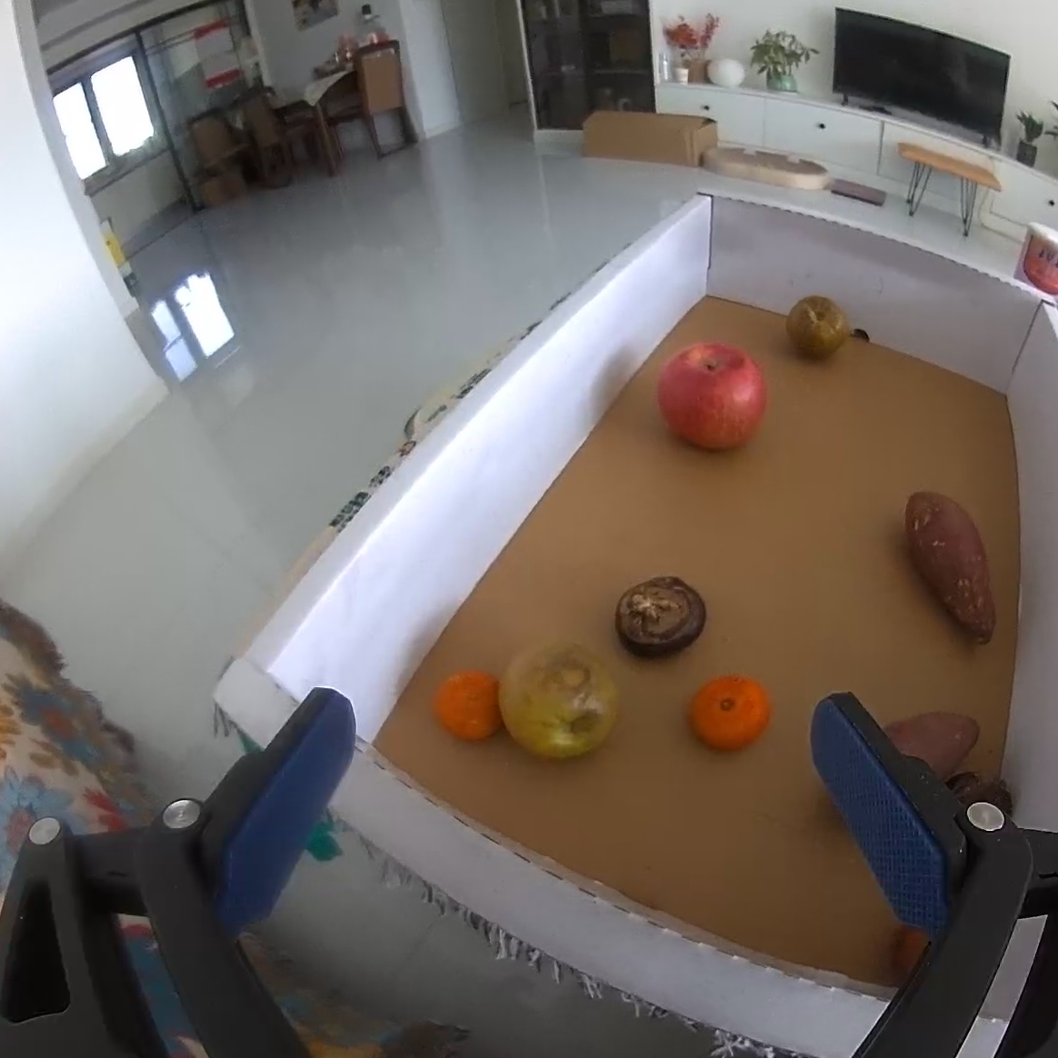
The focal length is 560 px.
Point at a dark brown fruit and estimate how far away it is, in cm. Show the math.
Pixel: (659, 616)
Opposite edges: (616, 631), (702, 602)
Span in the image = √((702 − 616)² + (631 − 602)²) = 91 px
True span ≈ 4.2 cm
Distance = focal length × true span / span in the image = 560 × 4.2 / 91 = 25.8 cm
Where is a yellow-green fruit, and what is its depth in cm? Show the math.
Pixel: (558, 694)
Opposite edges: (502, 717), (614, 685)
Span in the image = √((614 − 502)² + (717 − 685)²) = 116 px
True span ≈ 4.7 cm
Distance = focal length × true span / span in the image = 560 × 4.7 / 116 = 22.7 cm
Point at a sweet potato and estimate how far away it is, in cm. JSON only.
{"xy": [947, 551], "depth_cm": 24.8}
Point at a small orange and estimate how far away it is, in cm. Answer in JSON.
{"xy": [730, 714], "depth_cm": 21.9}
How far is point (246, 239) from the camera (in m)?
2.506
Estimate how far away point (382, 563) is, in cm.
21.2
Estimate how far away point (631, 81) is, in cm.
232.0
